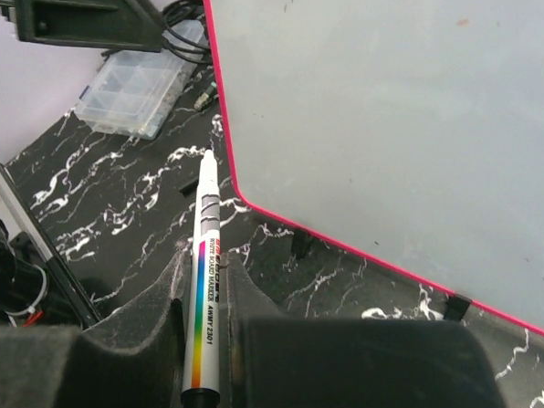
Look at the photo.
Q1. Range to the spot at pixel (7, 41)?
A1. Roughly 55.8 cm from the viewpoint.

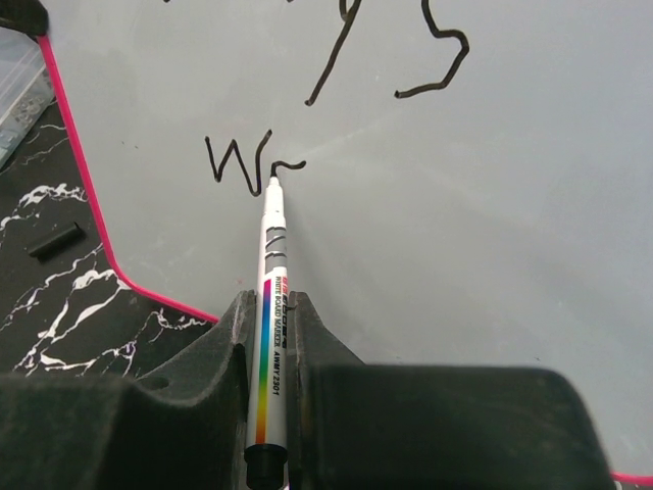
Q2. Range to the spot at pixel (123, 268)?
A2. Roughly 29.4 cm from the viewpoint.

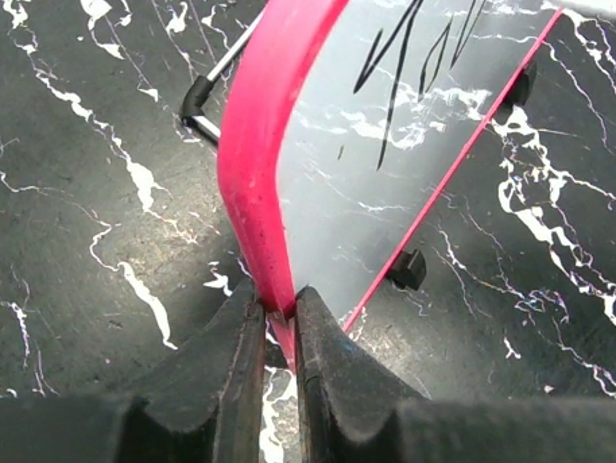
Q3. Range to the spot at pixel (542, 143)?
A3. Roughly 39.6 cm from the viewpoint.

